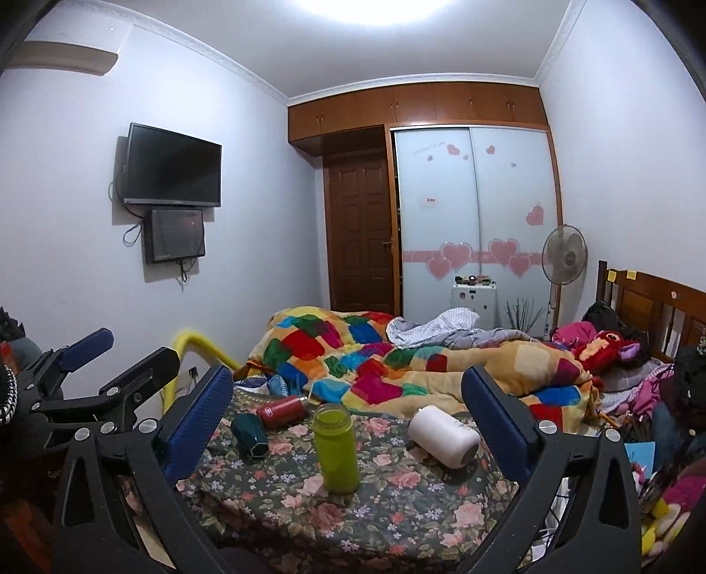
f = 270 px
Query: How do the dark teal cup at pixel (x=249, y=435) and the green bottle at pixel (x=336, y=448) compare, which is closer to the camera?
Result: the green bottle
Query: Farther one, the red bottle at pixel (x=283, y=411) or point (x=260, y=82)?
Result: point (x=260, y=82)
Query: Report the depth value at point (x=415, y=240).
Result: 91.2 in
